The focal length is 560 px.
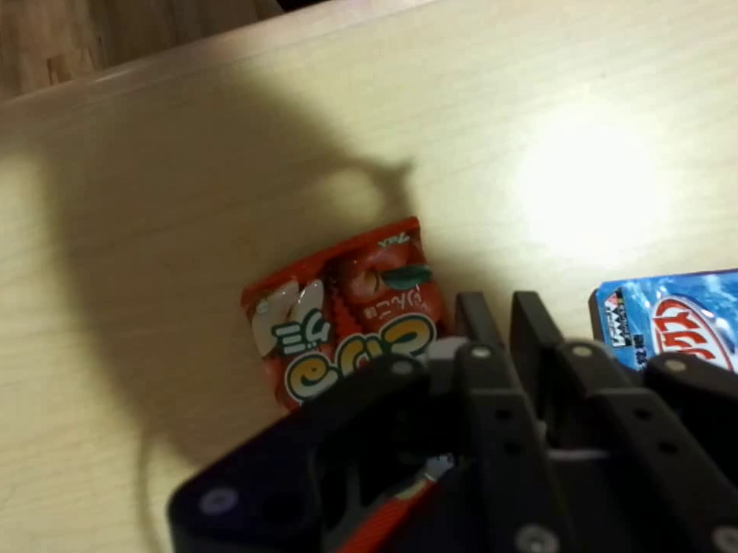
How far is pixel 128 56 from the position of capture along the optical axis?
45.78 inches

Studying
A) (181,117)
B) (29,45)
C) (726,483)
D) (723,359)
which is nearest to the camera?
(726,483)

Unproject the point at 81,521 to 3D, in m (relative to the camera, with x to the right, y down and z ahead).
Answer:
(-0.158, 0.136, 0.321)

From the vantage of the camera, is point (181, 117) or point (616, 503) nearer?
point (616, 503)

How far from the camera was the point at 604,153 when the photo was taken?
26.8 centimetres

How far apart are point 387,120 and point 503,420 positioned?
0.748 ft

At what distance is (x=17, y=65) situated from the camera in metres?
1.218

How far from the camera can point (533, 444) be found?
0.090 m

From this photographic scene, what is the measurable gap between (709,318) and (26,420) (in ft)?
1.201

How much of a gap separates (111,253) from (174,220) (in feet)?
0.140

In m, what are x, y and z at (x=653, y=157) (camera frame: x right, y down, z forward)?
(0.136, -0.057, 0.263)

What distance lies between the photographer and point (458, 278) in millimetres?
280

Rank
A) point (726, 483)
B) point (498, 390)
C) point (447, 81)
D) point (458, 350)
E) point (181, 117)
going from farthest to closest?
point (181, 117) → point (447, 81) → point (458, 350) → point (498, 390) → point (726, 483)

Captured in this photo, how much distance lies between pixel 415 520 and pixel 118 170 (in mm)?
305

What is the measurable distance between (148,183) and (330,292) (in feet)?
0.430

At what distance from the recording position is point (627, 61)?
26.9 cm

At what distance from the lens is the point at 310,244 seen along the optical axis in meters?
0.301

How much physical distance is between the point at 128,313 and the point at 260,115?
0.133m

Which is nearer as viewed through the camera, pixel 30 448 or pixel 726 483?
pixel 726 483

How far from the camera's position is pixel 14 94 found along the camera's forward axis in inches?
47.68

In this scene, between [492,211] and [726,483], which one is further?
[492,211]

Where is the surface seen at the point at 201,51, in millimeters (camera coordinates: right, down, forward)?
(-94, -127, 325)

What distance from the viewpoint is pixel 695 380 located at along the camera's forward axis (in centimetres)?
11.4
